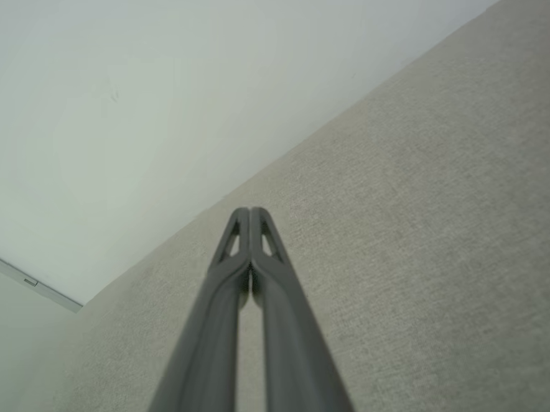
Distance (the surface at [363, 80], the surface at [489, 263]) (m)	0.484
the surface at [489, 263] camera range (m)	0.185
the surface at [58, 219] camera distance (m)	0.756
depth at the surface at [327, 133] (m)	0.432
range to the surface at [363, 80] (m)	0.585
